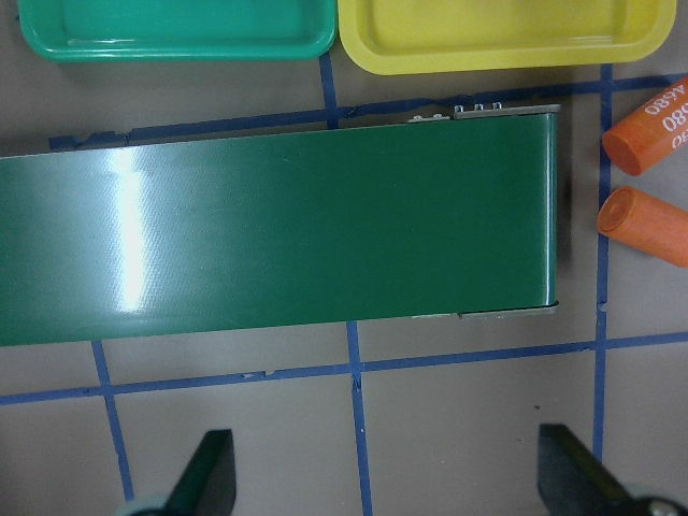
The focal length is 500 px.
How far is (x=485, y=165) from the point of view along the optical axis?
37.5cm

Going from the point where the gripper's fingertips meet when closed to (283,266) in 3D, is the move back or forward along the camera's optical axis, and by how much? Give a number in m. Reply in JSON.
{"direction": "forward", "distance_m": 0.231}

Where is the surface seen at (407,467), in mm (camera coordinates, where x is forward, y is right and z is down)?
(511, 63, 214)

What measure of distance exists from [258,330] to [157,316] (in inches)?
4.16

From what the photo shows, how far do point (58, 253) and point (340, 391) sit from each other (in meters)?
0.277

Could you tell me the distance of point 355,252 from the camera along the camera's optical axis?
0.389 m

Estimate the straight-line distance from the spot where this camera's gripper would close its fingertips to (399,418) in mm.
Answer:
356

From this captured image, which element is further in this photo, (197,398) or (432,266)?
(197,398)

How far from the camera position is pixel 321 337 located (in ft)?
1.572

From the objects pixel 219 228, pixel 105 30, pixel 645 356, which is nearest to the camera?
pixel 219 228

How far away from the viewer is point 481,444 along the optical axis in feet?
1.659

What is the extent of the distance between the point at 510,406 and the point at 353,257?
0.789 feet

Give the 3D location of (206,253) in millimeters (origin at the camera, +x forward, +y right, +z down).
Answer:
(390, -109, -4)

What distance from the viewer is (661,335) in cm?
48.0

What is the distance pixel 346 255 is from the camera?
390 mm

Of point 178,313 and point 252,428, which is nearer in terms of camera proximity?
point 178,313

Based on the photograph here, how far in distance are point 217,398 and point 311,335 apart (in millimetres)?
114

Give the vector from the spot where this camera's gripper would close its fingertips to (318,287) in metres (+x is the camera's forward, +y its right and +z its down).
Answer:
(0.234, -0.034, -0.034)

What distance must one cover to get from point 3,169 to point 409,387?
392mm

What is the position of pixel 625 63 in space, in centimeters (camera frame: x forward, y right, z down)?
(42.4, 23.7, -16.5)

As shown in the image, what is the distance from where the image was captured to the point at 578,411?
497mm

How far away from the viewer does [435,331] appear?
0.479 m

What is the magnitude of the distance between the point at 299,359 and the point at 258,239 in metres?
0.151

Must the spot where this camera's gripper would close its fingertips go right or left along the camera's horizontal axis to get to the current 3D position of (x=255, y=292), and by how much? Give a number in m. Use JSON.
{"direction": "left", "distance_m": 0.084}

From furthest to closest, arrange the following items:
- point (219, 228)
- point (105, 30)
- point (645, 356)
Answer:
point (645, 356)
point (105, 30)
point (219, 228)

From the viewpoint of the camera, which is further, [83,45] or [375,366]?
[375,366]

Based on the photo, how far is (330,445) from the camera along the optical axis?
50.6 centimetres
